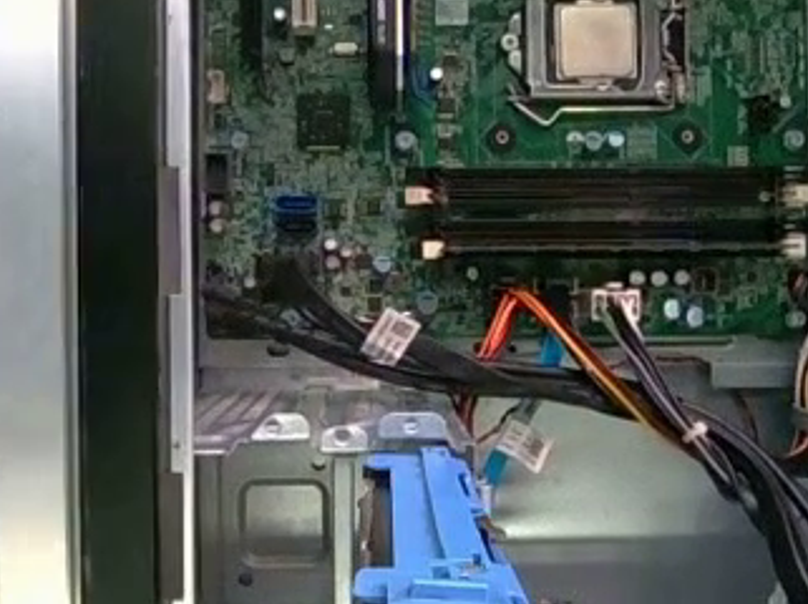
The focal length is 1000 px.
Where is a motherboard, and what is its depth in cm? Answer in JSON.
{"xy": [507, 54], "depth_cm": 40.0}
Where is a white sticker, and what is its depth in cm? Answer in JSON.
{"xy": [388, 341], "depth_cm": 33.0}
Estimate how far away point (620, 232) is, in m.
0.392
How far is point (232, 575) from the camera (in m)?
0.410
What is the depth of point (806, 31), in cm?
40.2
